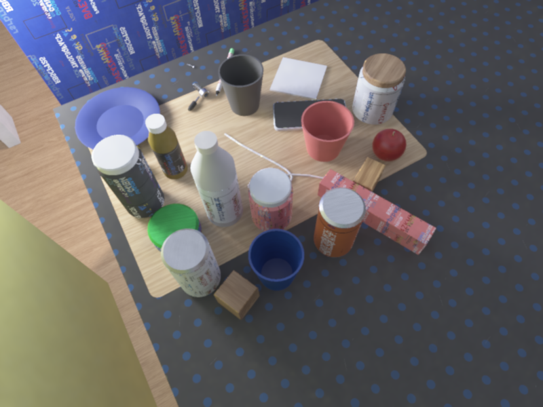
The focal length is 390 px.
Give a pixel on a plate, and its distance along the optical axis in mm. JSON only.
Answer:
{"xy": [115, 116], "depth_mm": 802}

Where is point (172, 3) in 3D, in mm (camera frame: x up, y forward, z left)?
(513, 1004, 252)

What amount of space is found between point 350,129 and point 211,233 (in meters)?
0.30

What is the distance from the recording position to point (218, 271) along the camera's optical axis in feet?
2.02

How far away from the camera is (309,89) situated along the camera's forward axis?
0.82 m

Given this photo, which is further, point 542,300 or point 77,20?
point 77,20

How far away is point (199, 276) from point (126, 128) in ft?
1.30

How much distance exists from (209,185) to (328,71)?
0.45m

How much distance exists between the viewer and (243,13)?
1141mm

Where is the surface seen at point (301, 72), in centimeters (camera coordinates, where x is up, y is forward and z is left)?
(28.4, 85.0, -6.5)

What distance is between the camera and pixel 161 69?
869 millimetres

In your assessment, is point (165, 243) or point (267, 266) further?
point (267, 266)

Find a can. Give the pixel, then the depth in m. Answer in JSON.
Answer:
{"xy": [339, 221], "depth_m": 0.546}

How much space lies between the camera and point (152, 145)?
64.7 cm

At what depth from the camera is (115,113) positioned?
0.81 metres

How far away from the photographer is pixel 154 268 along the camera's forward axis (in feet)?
2.12

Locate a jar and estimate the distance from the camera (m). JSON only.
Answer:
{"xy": [271, 199], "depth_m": 0.585}

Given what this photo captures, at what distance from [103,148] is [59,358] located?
0.51 metres

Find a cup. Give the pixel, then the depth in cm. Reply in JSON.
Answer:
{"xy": [326, 128], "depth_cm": 75.3}

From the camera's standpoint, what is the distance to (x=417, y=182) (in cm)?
71.5

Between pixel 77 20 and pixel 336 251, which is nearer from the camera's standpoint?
pixel 336 251
